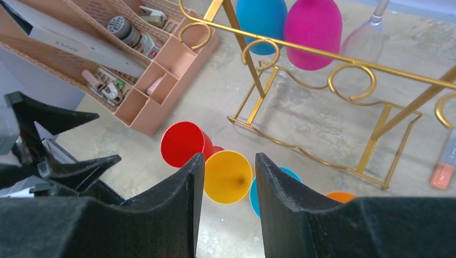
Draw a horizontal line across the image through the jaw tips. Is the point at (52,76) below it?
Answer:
no
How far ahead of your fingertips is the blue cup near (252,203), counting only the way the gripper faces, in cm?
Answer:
5.0 cm
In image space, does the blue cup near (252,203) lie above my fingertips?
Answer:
no
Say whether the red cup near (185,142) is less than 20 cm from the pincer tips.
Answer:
no
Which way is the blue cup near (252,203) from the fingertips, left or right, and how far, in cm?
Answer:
right: 3.1 cm
